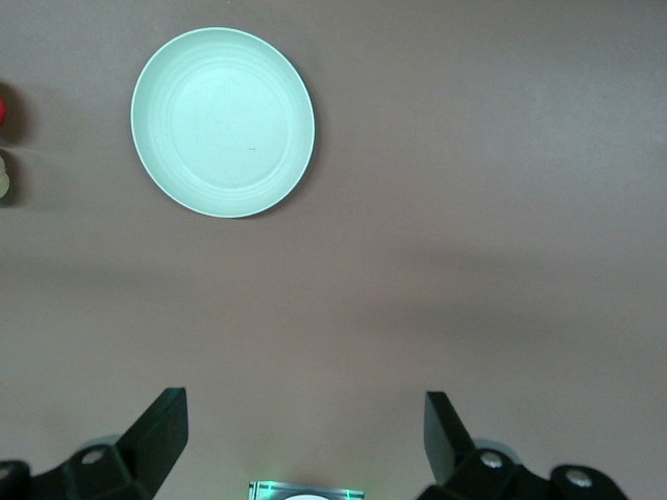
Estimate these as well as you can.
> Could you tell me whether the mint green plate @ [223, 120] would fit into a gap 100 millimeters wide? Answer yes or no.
No
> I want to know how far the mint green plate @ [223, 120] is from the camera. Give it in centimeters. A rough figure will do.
52 centimeters
